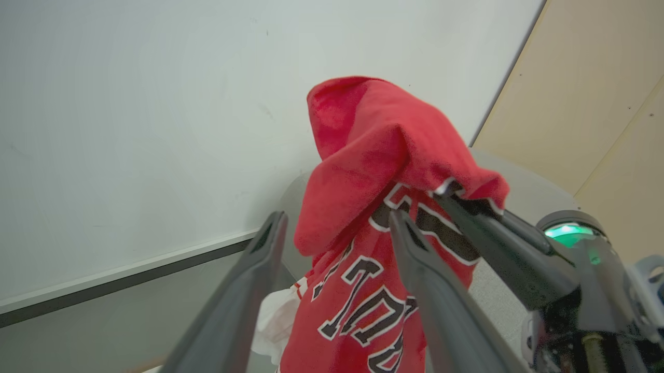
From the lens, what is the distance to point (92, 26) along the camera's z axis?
1.152 feet

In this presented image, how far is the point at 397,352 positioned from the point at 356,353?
28 mm

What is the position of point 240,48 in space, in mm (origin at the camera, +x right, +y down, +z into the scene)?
(-184, -302, 501)

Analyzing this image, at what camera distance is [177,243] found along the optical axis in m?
0.641

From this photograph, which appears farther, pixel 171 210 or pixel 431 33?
pixel 431 33

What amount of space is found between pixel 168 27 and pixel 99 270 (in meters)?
0.529

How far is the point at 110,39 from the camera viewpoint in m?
0.372

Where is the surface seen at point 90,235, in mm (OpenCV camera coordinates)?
(-495, 77, 497)

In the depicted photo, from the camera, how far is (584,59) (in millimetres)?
927

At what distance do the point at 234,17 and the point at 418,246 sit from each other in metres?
0.564

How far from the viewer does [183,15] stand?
417 millimetres

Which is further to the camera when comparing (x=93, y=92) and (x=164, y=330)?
(x=164, y=330)

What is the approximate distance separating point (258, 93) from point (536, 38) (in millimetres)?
1256

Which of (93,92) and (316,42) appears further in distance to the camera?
(316,42)

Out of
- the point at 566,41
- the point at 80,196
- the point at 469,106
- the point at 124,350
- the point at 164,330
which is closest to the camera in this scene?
the point at 80,196

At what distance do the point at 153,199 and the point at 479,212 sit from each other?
625mm

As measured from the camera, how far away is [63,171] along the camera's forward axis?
416mm

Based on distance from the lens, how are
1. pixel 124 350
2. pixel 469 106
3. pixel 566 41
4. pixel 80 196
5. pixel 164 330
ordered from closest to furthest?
pixel 80 196, pixel 124 350, pixel 164 330, pixel 566 41, pixel 469 106

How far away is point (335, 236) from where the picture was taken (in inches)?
5.75

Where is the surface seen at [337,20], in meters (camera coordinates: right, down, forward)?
(0.014, -0.431, 0.604)

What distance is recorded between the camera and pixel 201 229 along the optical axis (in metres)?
0.665

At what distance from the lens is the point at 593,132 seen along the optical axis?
910 mm

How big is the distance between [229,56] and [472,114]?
135.5cm
